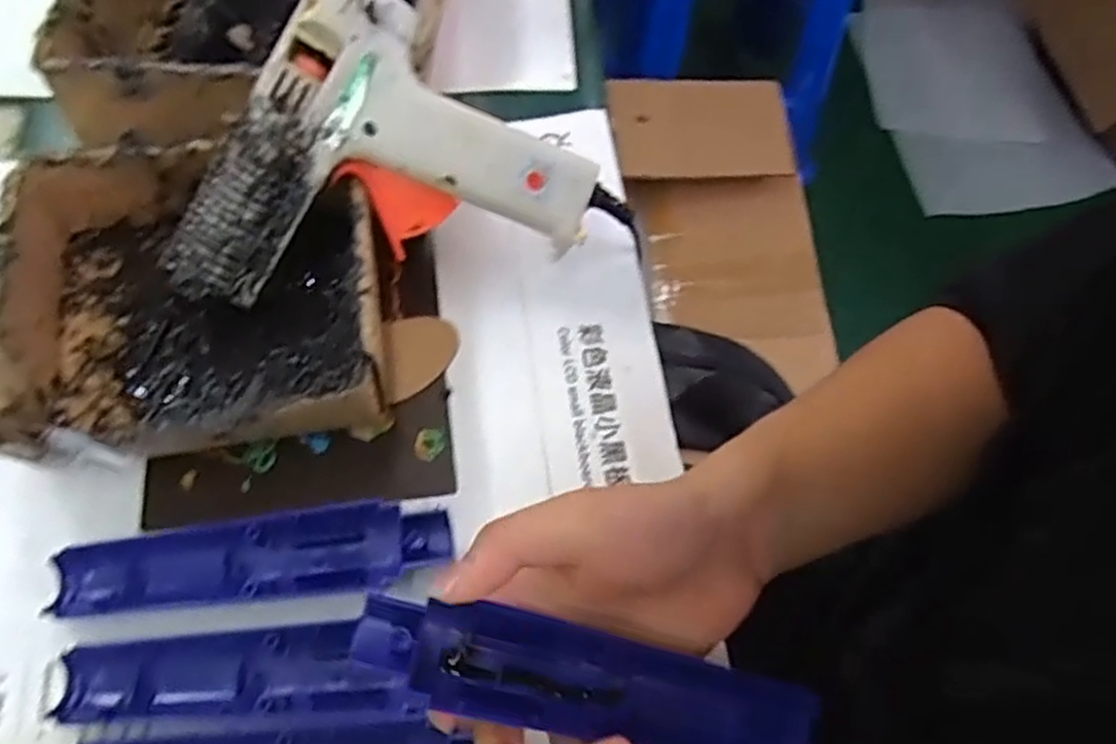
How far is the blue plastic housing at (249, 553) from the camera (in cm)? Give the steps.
Opposite edges: (55, 576), (453, 537)
Real size ≈ 17.6 cm
Size in the image = √((453 − 55)² + (576 − 537)²) = 400 px
Focal length ≈ 800 px
Distance = focal length × real size ÷ size in the image = 800 × 17.6 ÷ 400 = 35.2 cm
